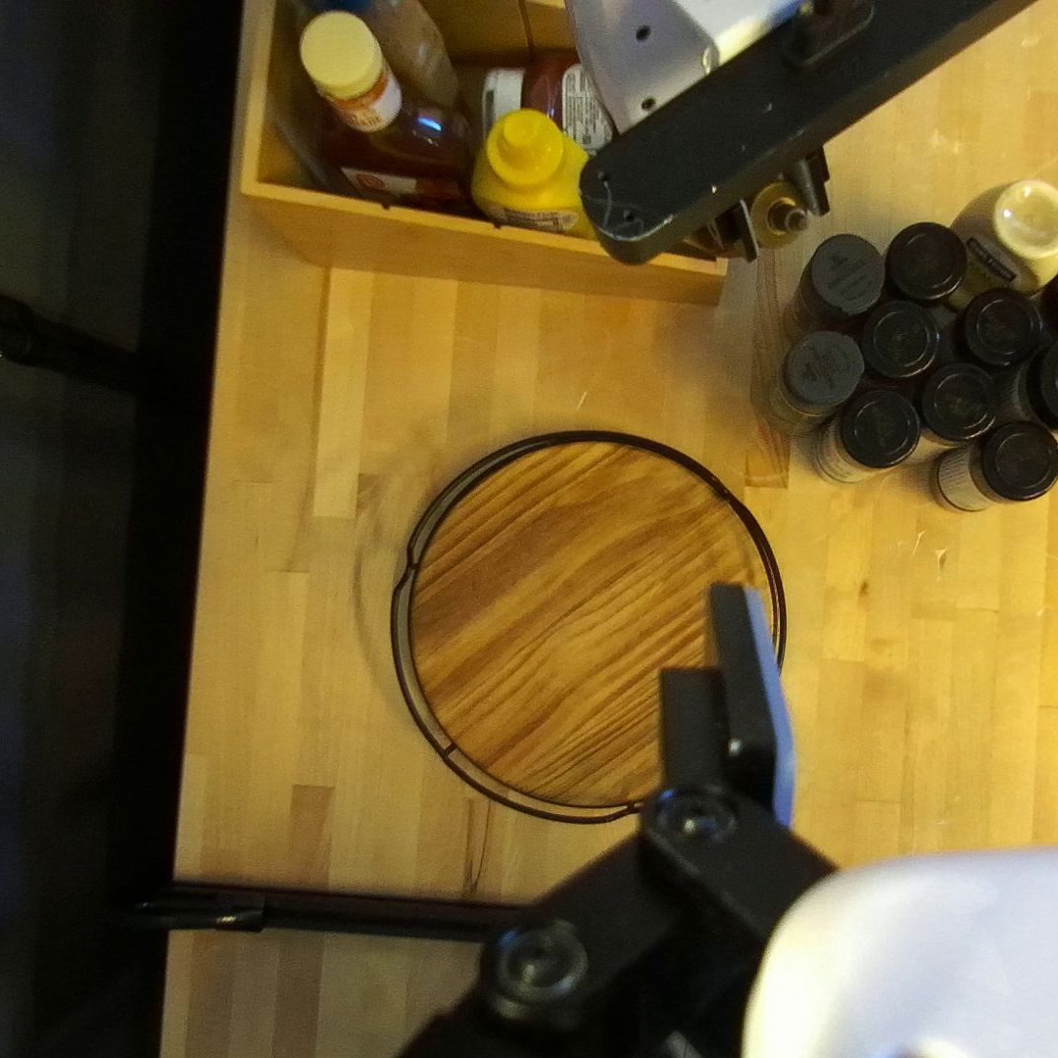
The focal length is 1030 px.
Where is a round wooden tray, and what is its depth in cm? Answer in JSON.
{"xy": [573, 545], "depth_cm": 64.8}
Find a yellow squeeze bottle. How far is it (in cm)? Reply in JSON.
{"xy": [527, 170], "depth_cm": 53.5}
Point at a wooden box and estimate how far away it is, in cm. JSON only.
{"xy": [351, 233], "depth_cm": 60.7}
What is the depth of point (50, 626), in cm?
76.4
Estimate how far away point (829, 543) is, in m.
0.670
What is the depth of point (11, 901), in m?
0.732
